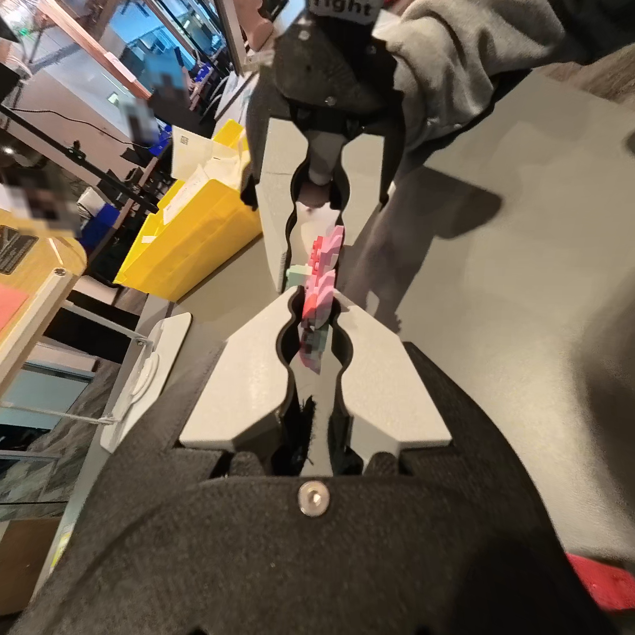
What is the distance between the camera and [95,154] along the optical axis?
4.97 m

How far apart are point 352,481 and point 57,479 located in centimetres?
398.0

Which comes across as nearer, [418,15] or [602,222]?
[602,222]

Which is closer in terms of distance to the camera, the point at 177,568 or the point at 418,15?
the point at 177,568

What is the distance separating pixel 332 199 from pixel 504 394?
0.17m

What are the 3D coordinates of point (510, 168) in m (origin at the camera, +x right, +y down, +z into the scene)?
(0.141, -0.108, 0.194)

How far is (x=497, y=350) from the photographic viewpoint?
14.7 cm

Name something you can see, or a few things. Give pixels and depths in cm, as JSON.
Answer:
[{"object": "yellow bin", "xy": [192, 237], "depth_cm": 40.4}, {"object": "grey counter", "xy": [515, 275], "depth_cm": 15.9}]

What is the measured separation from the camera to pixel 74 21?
4184mm

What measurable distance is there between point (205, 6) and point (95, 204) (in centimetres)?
450.0

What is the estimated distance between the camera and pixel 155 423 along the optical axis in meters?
0.07

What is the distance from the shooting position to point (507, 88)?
23.1cm

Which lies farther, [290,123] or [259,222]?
[259,222]

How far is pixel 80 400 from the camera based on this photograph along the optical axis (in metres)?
3.35

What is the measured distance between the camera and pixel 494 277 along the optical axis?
6.56 inches

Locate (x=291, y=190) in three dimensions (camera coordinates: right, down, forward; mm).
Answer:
(-15, -74, 155)

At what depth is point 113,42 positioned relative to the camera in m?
4.84

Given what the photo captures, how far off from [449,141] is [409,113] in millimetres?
48
